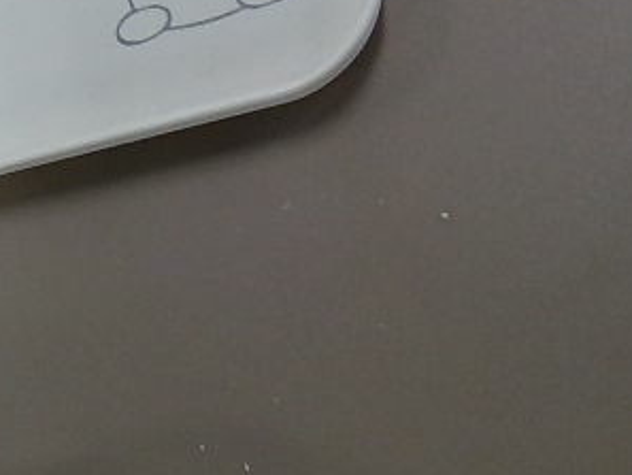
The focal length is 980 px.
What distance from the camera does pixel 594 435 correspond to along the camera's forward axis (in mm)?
251

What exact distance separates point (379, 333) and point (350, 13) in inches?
3.71

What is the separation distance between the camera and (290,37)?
11.72 inches

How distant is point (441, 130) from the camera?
0.280 meters

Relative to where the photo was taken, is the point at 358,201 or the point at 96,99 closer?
the point at 358,201

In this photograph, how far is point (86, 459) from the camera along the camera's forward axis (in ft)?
0.951

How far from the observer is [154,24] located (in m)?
0.314

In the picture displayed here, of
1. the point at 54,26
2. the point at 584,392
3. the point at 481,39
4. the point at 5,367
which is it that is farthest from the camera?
the point at 54,26

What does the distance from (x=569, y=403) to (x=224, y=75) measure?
0.139 m

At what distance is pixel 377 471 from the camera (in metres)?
0.264

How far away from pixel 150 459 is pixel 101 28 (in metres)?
0.139

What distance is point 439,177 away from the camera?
10.91 inches

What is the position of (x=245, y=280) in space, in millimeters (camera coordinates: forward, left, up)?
(287, 21, -13)

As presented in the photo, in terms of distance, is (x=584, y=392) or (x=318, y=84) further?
(x=318, y=84)

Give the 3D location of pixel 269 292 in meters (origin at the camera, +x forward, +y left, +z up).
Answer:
(0.284, 0.014, -0.016)

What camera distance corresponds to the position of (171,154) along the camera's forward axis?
30.4 centimetres

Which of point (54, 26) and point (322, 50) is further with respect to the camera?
point (54, 26)

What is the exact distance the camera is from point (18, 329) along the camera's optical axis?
30.7 centimetres

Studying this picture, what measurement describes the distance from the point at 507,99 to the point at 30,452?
0.576 ft

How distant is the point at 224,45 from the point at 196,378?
0.335 ft

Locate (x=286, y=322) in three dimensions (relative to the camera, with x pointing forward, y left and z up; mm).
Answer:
(281, 9, -24)

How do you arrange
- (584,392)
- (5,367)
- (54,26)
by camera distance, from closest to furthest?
1. (584,392)
2. (5,367)
3. (54,26)

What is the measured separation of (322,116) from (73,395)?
11.3cm
